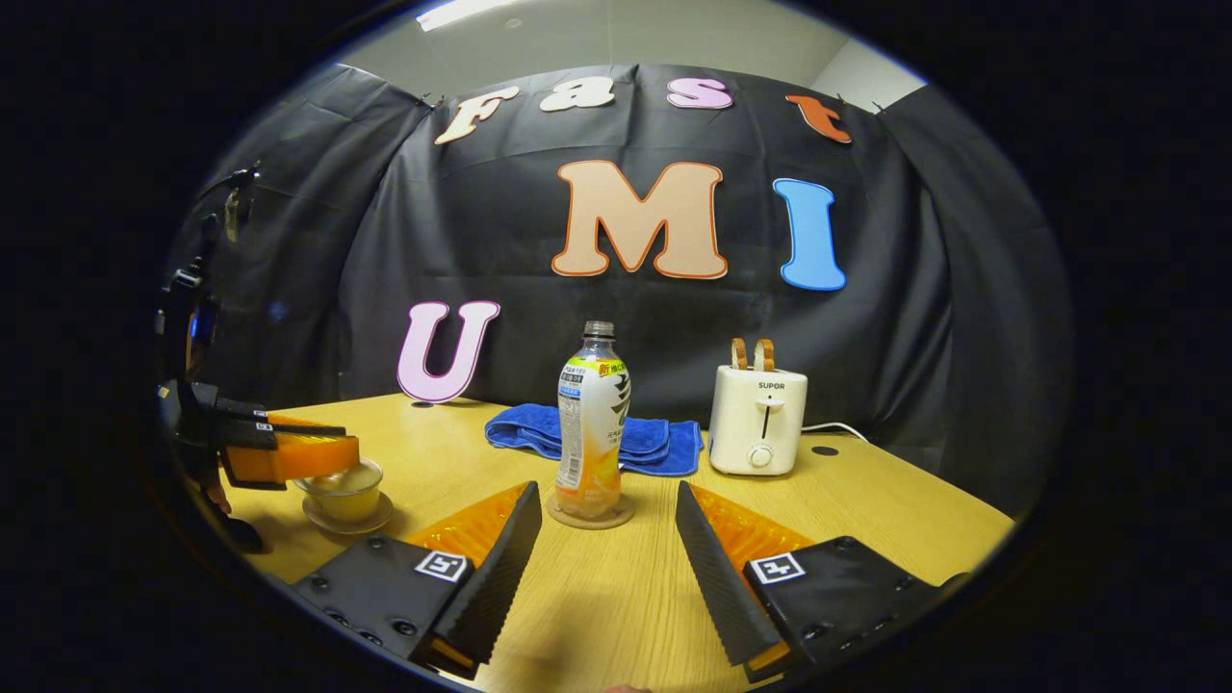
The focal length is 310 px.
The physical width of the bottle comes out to 5cm.
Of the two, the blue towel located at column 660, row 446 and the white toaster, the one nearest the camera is the white toaster.
